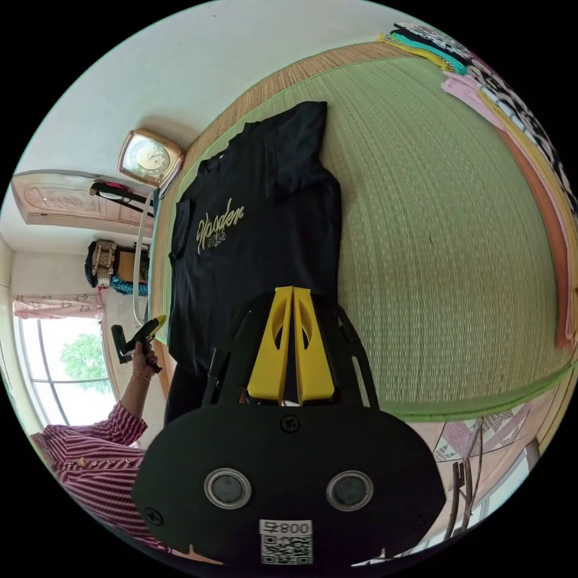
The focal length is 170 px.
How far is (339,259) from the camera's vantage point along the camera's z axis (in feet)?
0.780

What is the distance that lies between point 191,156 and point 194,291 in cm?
80.5

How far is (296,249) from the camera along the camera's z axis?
26.9cm

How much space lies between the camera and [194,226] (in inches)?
19.51

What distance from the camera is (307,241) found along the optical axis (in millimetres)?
258

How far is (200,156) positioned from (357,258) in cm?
86.4

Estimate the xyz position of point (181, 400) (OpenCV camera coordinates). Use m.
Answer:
(-0.360, 0.346, 0.416)

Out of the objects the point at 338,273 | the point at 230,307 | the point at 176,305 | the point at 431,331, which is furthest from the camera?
the point at 176,305

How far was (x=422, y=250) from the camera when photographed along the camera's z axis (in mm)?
170

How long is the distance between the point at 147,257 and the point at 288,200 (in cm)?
266.8

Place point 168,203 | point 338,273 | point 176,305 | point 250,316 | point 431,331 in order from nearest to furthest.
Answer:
1. point 250,316
2. point 431,331
3. point 338,273
4. point 176,305
5. point 168,203

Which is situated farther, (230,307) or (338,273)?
(230,307)

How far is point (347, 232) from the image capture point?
230 mm

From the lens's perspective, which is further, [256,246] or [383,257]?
[256,246]

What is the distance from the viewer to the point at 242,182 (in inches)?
14.10

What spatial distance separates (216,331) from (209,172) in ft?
1.760

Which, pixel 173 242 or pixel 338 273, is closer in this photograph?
pixel 338 273

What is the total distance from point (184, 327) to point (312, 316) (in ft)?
1.843

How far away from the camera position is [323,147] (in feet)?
0.807

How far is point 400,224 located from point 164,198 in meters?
1.353

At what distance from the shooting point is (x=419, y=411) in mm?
159

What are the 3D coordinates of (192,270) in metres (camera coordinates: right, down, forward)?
(-0.317, -0.079, 0.480)

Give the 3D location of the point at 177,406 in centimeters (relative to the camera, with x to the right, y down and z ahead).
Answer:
(-37.4, 36.6, 40.2)
